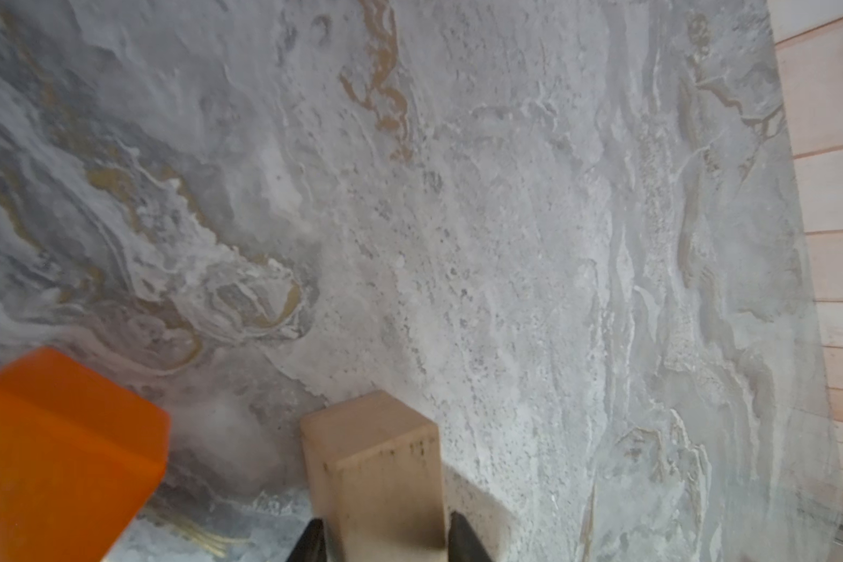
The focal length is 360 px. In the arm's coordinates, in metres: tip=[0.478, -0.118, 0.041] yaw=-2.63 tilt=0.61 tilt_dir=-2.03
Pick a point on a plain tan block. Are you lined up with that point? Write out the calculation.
Plain tan block: pixel (378, 488)
Going straight down, the gripper lands at: (387, 530)
Gap right in the picture: about -0.006 m
Gap up in the picture: about 0.017 m
Picture right, in the arm's axes = (cos(yaw), sin(yaw)) = (cos(-2.63), sin(-2.63)) = (-0.872, -0.490)
Picture up, in the arm's axes = (-sin(yaw), cos(yaw)) = (0.490, -0.872)
Move = gap right * picture right + gap up * picture up = -0.006 * (-0.872, -0.490) + 0.017 * (0.490, -0.872) = (0.014, -0.012) m
Goal = tip + move = (0.478, -0.118) + (0.014, -0.012) = (0.492, -0.130) m
Distance to move = sqrt(0.014^2 + (-0.012)^2) = 0.018 m
Lined up (within 0.02 m)? 0.018 < 0.02, so yes
